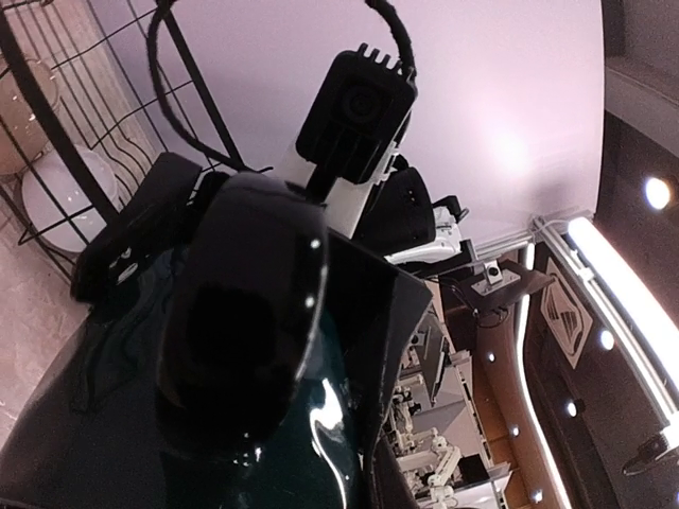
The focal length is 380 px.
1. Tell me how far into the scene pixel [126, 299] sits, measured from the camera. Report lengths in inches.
3.3in
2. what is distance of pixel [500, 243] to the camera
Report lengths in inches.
34.8in
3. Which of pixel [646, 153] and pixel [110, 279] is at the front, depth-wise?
Pixel [110, 279]
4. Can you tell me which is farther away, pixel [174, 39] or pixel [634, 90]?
Pixel [634, 90]
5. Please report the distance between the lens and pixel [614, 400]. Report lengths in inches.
121.9in
